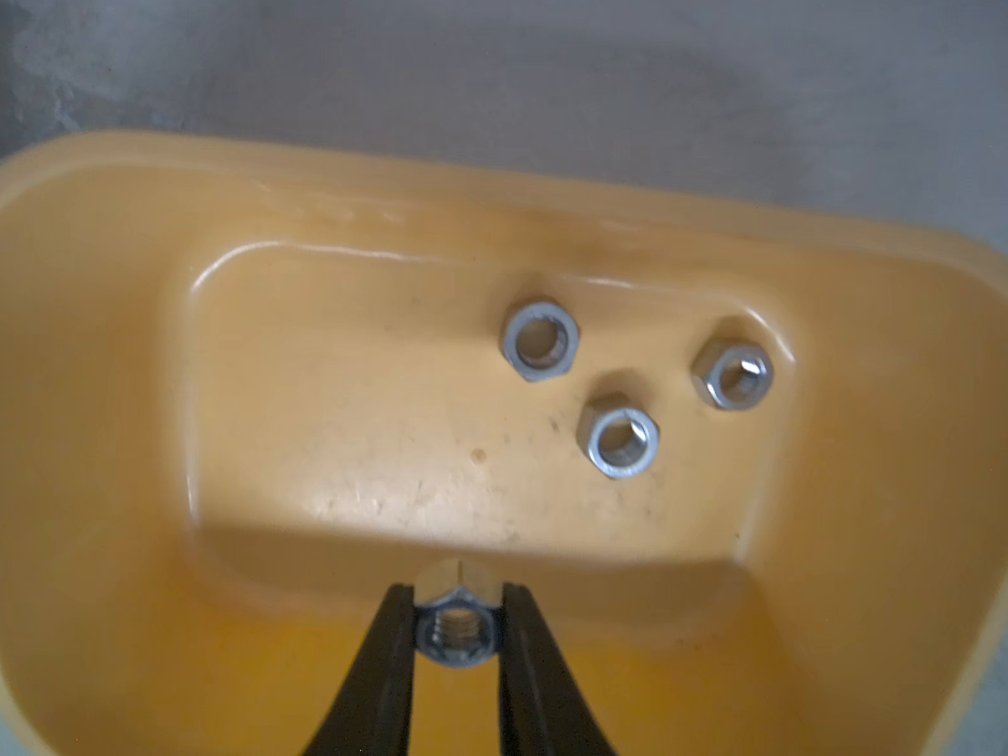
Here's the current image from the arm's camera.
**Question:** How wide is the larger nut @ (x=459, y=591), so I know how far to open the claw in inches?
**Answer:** ~0.6 in.

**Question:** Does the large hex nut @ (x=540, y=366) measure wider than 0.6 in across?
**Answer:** Yes.

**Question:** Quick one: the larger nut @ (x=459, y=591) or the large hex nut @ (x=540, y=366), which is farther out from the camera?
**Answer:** The large hex nut.

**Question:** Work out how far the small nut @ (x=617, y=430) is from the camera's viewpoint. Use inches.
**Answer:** ~6.2 in.

